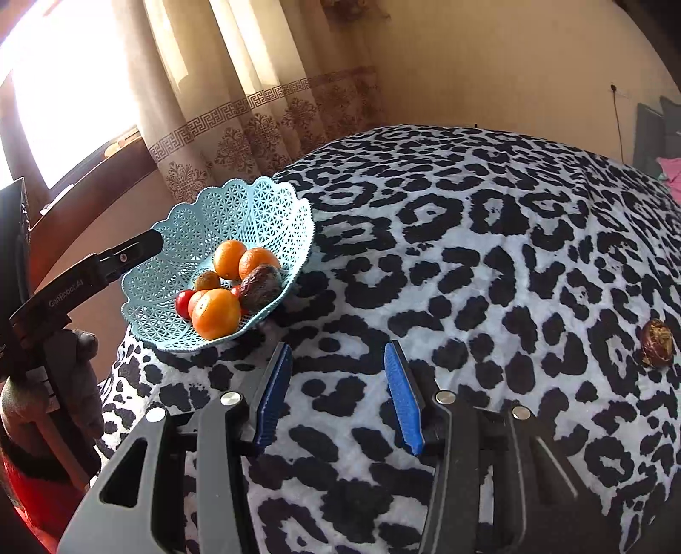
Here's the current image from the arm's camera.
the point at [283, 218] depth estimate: 275 millimeters
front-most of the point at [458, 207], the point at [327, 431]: the point at [327, 431]
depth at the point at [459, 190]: 261 millimeters
